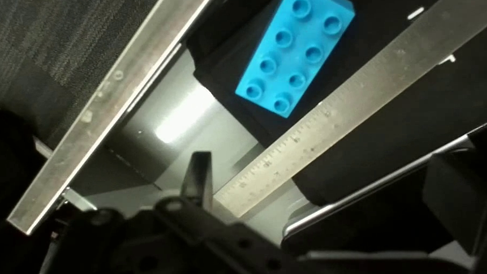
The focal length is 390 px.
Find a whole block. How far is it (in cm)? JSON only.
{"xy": [295, 47], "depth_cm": 20.3}
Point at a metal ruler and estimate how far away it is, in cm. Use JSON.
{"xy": [360, 88], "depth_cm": 22.1}
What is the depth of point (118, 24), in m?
1.160
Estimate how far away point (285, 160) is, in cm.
25.2
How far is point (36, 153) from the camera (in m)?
1.418
